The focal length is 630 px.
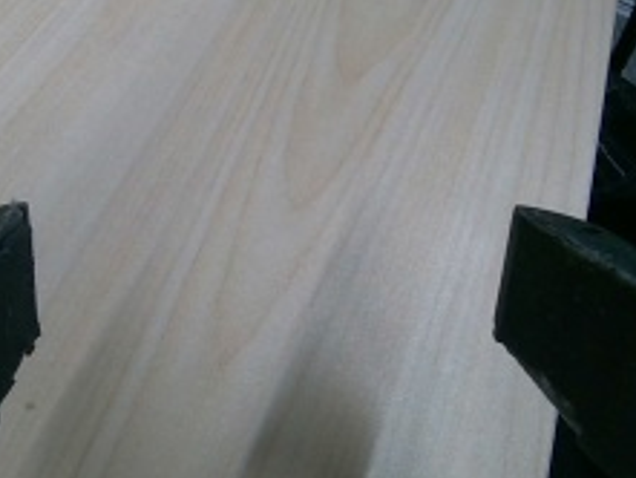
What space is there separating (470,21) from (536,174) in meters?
0.05

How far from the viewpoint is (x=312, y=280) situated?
144 mm

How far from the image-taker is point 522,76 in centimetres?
18.9

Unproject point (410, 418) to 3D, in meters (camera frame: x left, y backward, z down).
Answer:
(-0.018, -0.137, 0.037)

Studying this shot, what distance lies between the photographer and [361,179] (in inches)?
6.25

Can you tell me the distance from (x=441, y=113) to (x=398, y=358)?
0.07 m

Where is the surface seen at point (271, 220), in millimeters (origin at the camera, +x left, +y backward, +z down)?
(11, -147, -4)

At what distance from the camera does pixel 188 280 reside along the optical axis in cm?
13.5

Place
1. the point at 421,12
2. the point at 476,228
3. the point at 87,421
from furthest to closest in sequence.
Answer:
the point at 421,12 > the point at 476,228 > the point at 87,421

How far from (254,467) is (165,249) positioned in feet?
0.16

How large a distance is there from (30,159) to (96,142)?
16mm

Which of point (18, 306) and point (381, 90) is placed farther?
point (381, 90)

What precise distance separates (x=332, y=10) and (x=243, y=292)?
0.09 m

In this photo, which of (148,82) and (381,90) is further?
(381,90)

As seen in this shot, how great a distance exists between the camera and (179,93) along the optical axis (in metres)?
0.15

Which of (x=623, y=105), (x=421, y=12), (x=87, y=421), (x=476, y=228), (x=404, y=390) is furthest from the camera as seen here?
(x=623, y=105)

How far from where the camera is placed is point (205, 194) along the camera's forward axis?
0.473 ft

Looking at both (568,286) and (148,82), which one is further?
(148,82)

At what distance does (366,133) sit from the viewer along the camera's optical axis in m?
0.17

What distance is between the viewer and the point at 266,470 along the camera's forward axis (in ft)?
0.41

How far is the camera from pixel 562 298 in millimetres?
90

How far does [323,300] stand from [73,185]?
0.06 meters

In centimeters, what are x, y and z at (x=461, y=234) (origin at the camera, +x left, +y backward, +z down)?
(-3.4, -16.1, -0.1)
